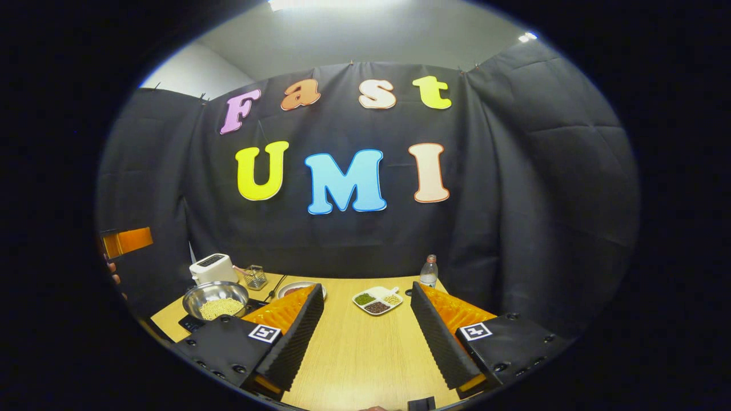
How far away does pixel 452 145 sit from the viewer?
0.78 m

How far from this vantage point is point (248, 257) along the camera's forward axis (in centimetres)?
85.1

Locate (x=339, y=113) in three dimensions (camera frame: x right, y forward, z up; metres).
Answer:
(-0.132, 0.768, 0.531)

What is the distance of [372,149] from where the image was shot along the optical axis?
787mm

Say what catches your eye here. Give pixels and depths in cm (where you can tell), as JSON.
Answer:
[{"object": "pot", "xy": [213, 294]}, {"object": "white toaster", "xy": [212, 268]}, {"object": "bottle", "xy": [429, 271], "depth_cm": 55.1}, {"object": "small wire basket", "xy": [255, 277]}, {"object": "cooktop", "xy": [192, 323]}]

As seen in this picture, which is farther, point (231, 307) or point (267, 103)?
point (267, 103)

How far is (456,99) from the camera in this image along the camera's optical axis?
2.458ft

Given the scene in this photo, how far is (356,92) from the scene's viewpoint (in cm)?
75.7

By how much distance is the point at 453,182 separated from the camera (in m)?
0.80

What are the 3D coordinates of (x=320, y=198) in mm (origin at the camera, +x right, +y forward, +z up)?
(-208, 808, 59)

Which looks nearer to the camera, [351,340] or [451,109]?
[351,340]

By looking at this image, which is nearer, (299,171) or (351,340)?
(351,340)

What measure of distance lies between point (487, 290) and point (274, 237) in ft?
3.77

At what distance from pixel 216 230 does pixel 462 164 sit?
4.662ft

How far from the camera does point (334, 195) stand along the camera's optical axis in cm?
80.7

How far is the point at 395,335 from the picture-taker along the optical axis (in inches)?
16.15

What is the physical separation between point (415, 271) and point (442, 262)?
0.482 ft

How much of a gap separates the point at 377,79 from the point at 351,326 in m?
1.24
